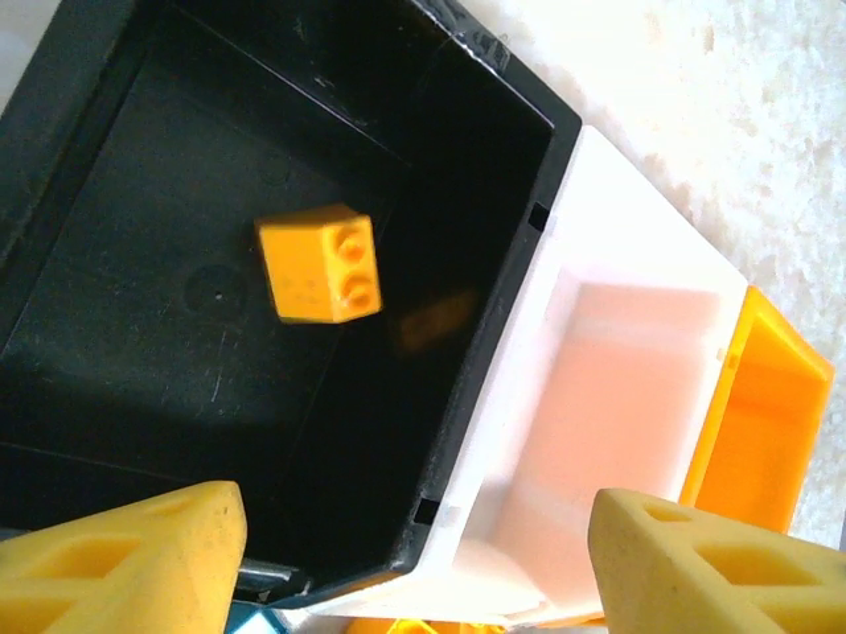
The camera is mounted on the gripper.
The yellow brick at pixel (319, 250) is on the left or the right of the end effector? Left
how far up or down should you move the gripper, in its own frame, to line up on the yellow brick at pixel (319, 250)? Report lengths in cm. 2.3 cm up
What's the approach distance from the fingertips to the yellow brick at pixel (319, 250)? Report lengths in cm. 8.0 cm
